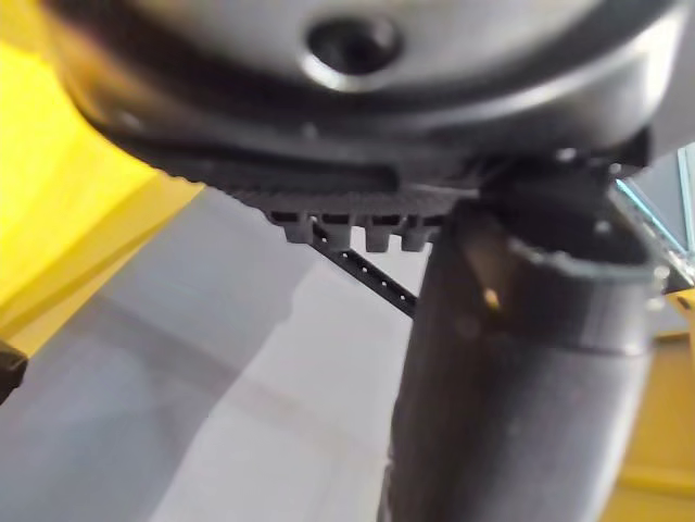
Operator: Where along the depth axis is the spot at pixel <471, 376>, counting from the camera, in m?
Robot: I'd estimate 0.046 m.
Operator: What's the range from the camera to the spot at pixel <554, 360>, in m?
Robot: About 0.041 m from the camera.
Operator: How far is it from the spot at pixel <212, 161> over to the spot at pixel <128, 45>, in m?
Robot: Best guess: 0.015 m.
Operator: How far does the camera sit from the spot at pixel <117, 41>, in m?
Robot: Depth: 0.036 m.
Operator: Could you tell me how far apart the spot at pixel <554, 360> and the spot at pixel <117, 41> really are, in m?
Robot: Around 0.063 m.
Operator: I want to know how far the spot at pixel <128, 45> is from the camera. I need it in m.
Robot: I'd say 0.036 m.
Operator: Is the spot at pixel <212, 161> in excess of 0.077 m from the lens? Write 1 for yes and 0 for no.
Robot: 0
Operator: Need depth of the spot at pixel <536, 257> from the camera. I need it in m.
Robot: I'd estimate 0.040 m.
